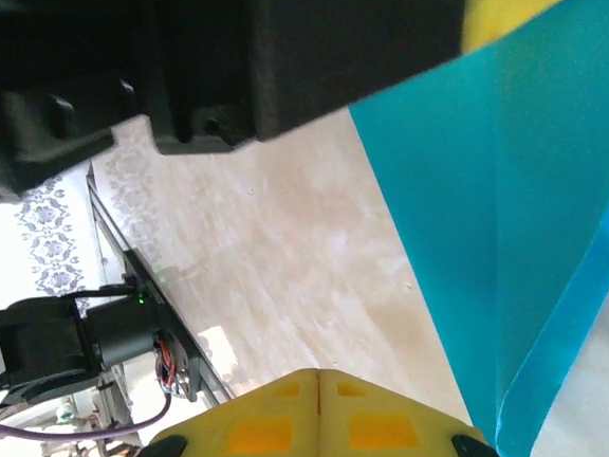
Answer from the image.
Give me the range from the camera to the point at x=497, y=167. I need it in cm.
10.3cm.

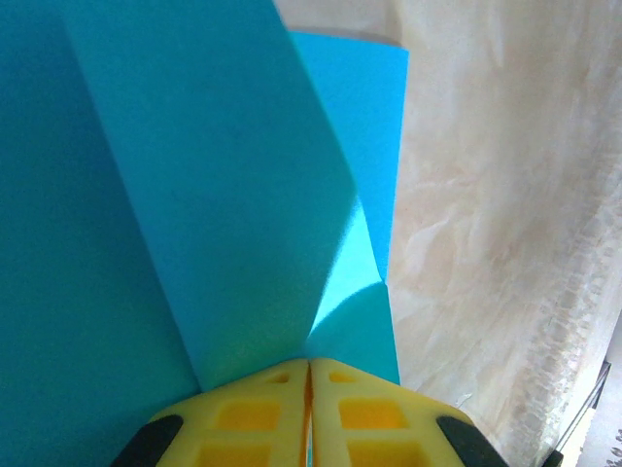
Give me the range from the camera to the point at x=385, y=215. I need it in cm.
9.6cm.

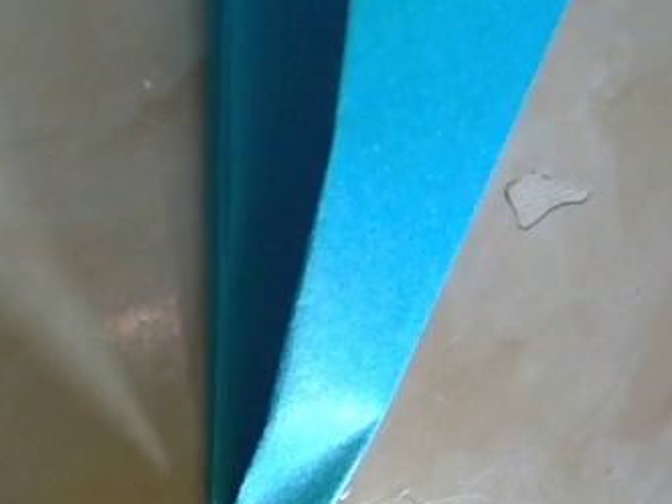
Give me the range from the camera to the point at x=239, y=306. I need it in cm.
7.6cm.

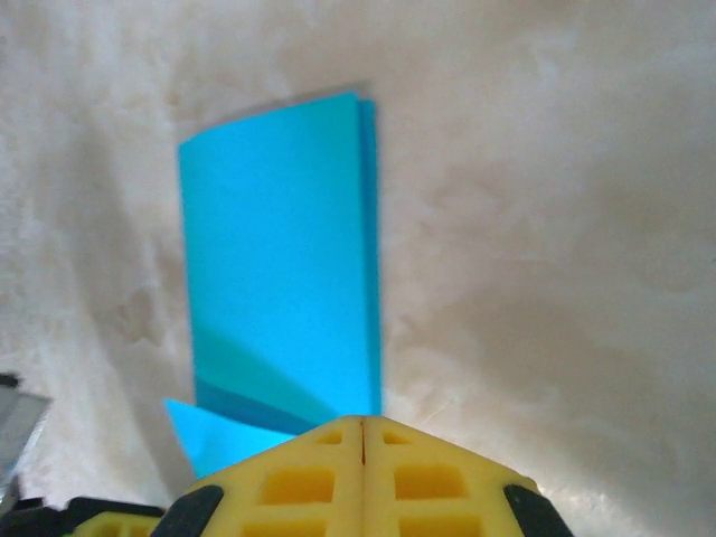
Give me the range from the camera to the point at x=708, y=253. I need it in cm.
7.8cm.

